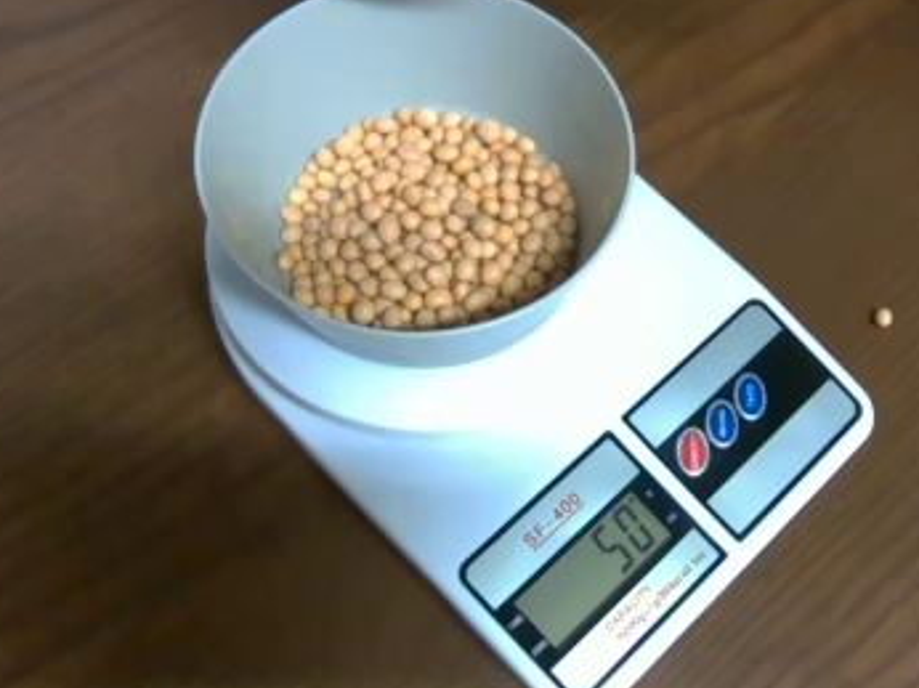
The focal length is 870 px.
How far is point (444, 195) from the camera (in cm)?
27.4
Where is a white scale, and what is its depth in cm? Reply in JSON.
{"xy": [583, 471], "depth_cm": 27.6}
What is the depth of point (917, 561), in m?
0.297
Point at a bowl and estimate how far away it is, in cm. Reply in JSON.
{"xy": [381, 49], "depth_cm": 27.2}
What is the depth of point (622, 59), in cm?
35.9
